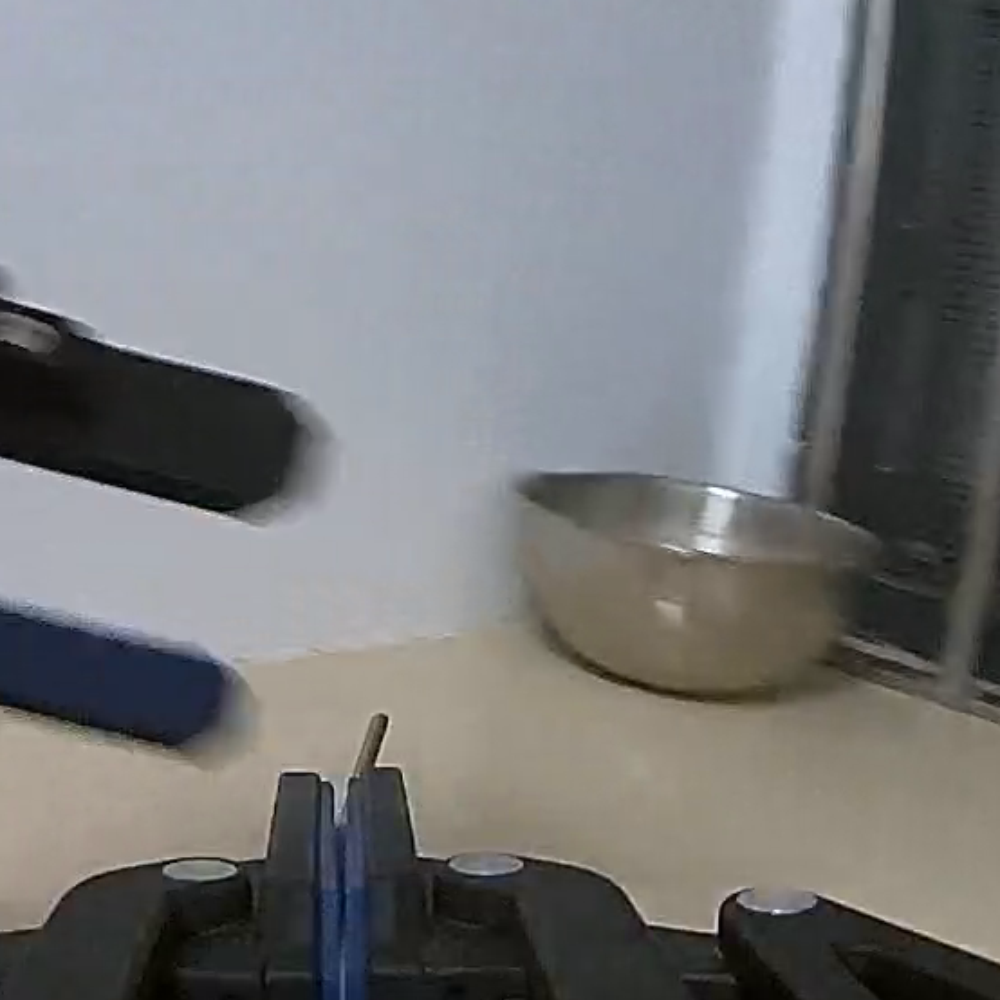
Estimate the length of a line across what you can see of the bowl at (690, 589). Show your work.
Physical size: about 20.6 cm
Opposite edges: (520, 562), (848, 613)
Apparent size = sqrt((848 - 520)^2 + (613 - 562)^2) = 332 px
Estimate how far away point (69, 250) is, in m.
0.633
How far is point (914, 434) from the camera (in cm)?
89.4
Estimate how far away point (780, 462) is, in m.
0.986
